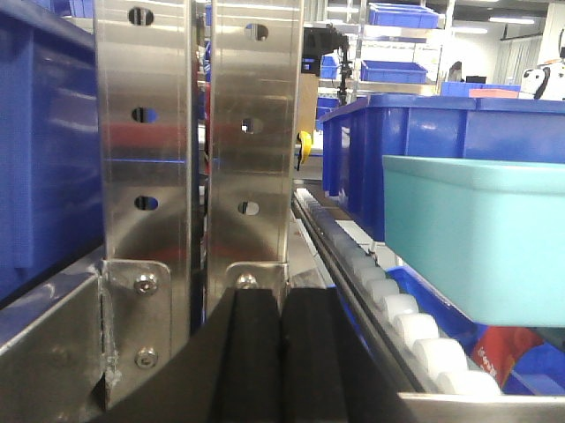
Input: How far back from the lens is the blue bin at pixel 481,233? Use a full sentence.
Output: The scene depth at the blue bin at pixel 481,233 is 11.6 inches.
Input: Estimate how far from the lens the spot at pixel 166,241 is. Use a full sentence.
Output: By my estimate, the spot at pixel 166,241 is 9.8 inches from the camera.
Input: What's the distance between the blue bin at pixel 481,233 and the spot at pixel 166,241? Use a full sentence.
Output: The real-world distance between the blue bin at pixel 481,233 and the spot at pixel 166,241 is approximately 8.1 inches.
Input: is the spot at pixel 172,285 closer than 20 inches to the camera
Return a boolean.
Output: true
